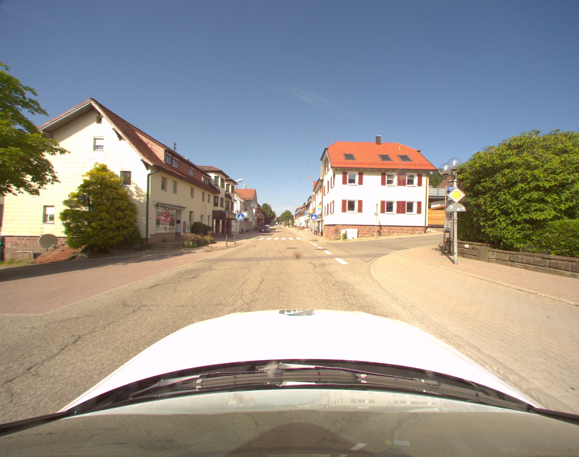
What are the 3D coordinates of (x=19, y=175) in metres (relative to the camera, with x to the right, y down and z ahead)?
(-9.74, -1.81, 7.70)

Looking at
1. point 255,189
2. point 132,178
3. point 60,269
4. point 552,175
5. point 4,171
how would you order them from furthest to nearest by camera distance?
point 255,189
point 132,178
point 60,269
point 4,171
point 552,175

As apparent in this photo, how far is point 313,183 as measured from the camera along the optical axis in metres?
46.9

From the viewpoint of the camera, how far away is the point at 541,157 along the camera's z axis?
7.11 metres

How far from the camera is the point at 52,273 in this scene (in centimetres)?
815

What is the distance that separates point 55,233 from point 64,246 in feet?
4.20

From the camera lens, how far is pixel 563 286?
4.99 meters

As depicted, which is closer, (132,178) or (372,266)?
(372,266)

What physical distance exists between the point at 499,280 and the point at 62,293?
10.7 metres

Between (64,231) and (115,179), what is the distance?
454cm

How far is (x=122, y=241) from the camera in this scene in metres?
15.3

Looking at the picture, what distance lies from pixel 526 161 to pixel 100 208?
21.2m

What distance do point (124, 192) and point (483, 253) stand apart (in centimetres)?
2102

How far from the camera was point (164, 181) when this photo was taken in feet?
68.6

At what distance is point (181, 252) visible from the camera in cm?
1407

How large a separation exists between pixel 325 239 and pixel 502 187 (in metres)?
17.5

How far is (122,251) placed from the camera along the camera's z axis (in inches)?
592

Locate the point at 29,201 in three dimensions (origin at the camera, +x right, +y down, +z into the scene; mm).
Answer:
(-19384, -1879, 15896)

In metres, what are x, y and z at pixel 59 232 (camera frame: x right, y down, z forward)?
(-17.15, 0.37, 15.87)

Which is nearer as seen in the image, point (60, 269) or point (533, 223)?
point (533, 223)

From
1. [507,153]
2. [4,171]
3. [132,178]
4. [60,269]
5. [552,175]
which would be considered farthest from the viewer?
[132,178]

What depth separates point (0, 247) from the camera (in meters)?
17.2

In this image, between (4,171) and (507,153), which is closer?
(507,153)
